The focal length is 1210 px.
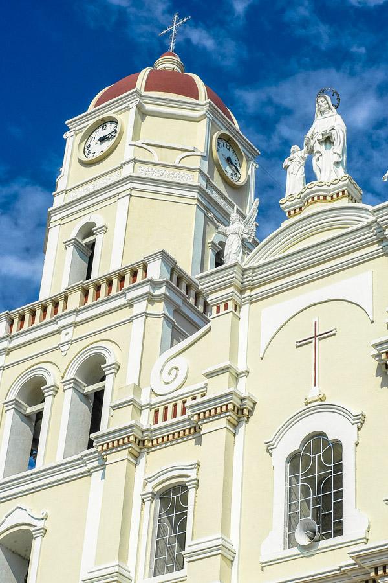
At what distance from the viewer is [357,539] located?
59.0ft

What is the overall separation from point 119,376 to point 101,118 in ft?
26.8

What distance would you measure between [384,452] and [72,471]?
691cm

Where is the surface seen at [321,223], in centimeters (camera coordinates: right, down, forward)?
(236, -126, 2238)

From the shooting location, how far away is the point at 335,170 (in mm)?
23703

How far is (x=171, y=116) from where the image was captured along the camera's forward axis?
29.1 m

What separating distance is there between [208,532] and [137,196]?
10.0 meters

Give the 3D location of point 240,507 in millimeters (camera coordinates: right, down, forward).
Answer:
(754, 3518, 19766)

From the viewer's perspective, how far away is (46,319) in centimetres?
2605

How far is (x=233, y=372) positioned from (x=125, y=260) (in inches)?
237

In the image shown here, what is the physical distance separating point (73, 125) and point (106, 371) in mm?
8603

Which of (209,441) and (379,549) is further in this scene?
(209,441)

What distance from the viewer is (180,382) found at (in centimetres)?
2244

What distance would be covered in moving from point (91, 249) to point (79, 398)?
4533mm

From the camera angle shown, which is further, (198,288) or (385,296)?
(198,288)

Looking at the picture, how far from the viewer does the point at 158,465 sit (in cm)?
2145

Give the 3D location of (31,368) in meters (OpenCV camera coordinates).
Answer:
(-3.43, 1.63, 25.53)

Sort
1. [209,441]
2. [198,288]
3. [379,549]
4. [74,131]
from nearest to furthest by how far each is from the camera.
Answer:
[379,549], [209,441], [198,288], [74,131]

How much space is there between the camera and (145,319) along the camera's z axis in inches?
953

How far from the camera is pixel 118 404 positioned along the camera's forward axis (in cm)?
2252

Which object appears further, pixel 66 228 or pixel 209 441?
pixel 66 228

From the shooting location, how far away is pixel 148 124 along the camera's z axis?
95.1 ft

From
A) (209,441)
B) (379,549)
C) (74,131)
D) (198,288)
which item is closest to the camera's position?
(379,549)
